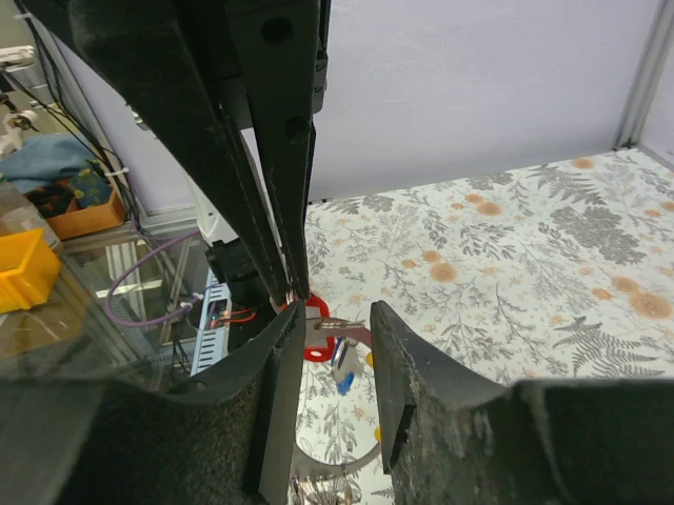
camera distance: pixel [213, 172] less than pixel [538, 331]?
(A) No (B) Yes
(B) Yes
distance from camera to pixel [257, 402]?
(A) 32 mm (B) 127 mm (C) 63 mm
(C) 63 mm
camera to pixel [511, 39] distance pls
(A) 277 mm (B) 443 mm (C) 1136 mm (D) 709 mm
(D) 709 mm
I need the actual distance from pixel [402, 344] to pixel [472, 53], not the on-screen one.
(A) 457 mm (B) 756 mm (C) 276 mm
(B) 756 mm
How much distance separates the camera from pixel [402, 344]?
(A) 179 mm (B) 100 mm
(B) 100 mm
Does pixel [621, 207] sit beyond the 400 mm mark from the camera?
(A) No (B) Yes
(B) Yes
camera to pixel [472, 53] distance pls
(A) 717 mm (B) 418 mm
(A) 717 mm
